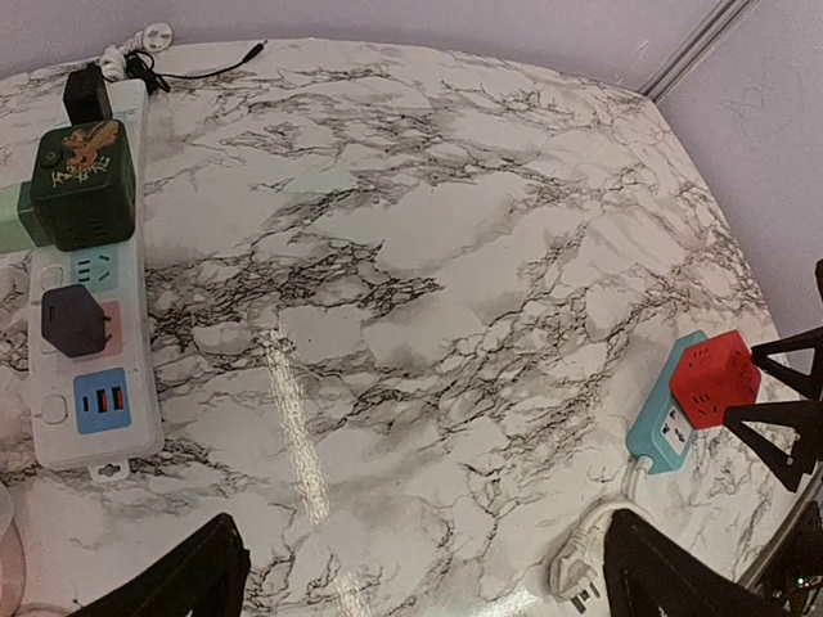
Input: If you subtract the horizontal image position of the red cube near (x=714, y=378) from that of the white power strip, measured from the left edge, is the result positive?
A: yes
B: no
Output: B
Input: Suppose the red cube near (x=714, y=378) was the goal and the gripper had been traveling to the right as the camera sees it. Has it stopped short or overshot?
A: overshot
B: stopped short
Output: B
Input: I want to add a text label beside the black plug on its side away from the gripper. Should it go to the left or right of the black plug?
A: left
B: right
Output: A
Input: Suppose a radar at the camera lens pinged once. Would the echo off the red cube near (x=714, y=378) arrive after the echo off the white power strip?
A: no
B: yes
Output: B
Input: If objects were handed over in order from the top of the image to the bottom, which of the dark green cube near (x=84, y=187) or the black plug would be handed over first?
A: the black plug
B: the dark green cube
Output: B
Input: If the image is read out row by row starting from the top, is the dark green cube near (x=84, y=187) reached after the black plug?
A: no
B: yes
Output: A
